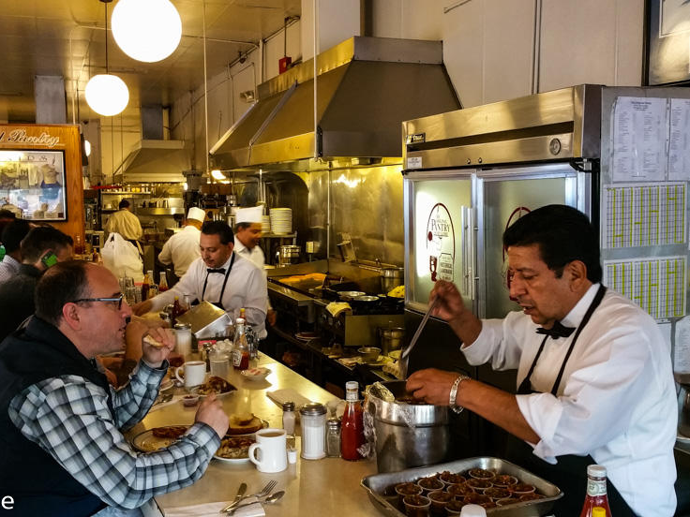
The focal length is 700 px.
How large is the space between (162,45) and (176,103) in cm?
1088

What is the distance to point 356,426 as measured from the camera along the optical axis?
7.93 feet

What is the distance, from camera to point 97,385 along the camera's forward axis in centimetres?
216

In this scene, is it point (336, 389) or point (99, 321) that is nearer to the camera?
point (99, 321)

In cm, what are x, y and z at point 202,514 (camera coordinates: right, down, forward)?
(-41, 74, 201)

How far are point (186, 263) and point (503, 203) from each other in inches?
227

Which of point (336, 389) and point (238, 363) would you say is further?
point (336, 389)

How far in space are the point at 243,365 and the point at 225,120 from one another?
27.3ft

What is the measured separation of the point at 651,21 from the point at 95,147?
15781 millimetres

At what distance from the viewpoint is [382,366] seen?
501cm

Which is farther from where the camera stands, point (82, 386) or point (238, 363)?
point (238, 363)

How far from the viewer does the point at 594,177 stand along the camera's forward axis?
2992 mm

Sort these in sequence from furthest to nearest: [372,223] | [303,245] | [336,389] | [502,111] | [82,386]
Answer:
[303,245], [372,223], [336,389], [502,111], [82,386]

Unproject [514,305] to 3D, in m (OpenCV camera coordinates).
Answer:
(0.86, 0.24, 3.60)

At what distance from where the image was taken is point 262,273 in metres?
5.44

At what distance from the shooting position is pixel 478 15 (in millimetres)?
5133

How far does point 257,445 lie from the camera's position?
2299 millimetres

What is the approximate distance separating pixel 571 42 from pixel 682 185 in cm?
145

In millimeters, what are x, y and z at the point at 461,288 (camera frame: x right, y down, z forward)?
(647, 169, 3926)

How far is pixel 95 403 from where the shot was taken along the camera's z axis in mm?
2036

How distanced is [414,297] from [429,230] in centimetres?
47

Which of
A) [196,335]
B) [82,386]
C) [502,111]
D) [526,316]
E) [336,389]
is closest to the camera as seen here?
[82,386]

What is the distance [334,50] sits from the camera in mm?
5810
